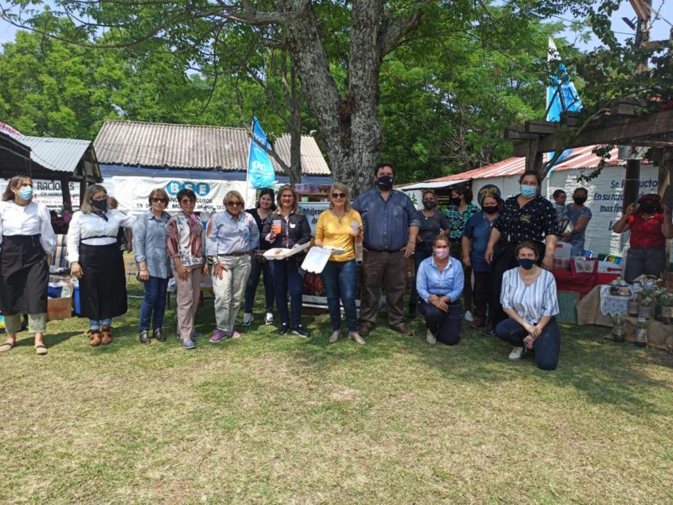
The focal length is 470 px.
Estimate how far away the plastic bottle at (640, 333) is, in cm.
533.6
